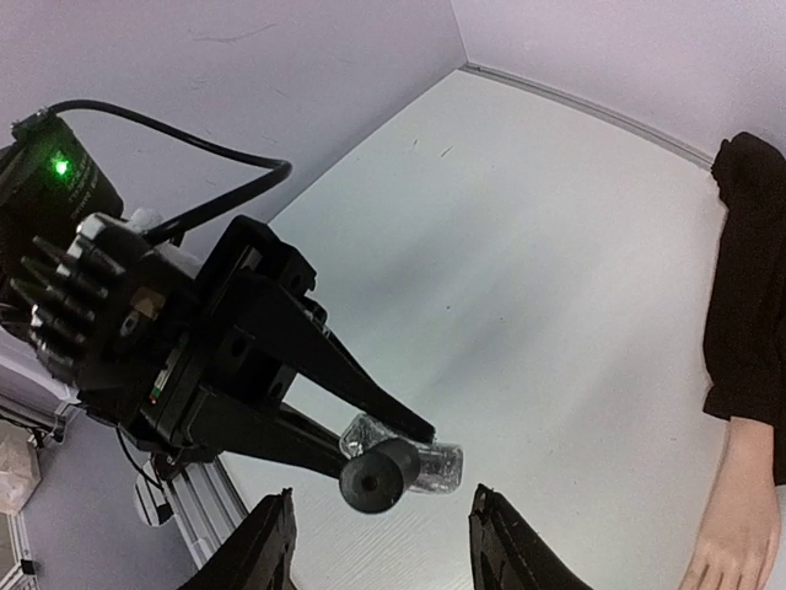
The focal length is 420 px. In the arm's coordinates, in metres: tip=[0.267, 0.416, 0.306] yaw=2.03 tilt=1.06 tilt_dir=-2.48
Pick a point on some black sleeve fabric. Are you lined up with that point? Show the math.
Black sleeve fabric: at (741, 291)
Where the gripper would land if it went straight down: (393, 507)
Gap right in the picture ≈ 0.272 m
Gap up in the picture ≈ 0.162 m
Picture right, in the arm's axes = (cos(yaw), sin(yaw)) = (cos(2.03), sin(2.03)) = (-0.443, 0.896)
Picture up, in the arm's axes = (-sin(yaw), cos(yaw)) = (-0.896, -0.443)
Move = gap right · picture right + gap up · picture up = 0.272 · (-0.443, 0.896) + 0.162 · (-0.896, -0.443) = (-0.266, 0.172) m
Goal = tip + move = (0.267, 0.416) + (-0.266, 0.172) = (0.001, 0.588) m
Distance to move = √((-0.266)² + 0.172²) = 0.317 m
Lined up (within 0.02 m)? 0.317 ≥ 0.02, so no
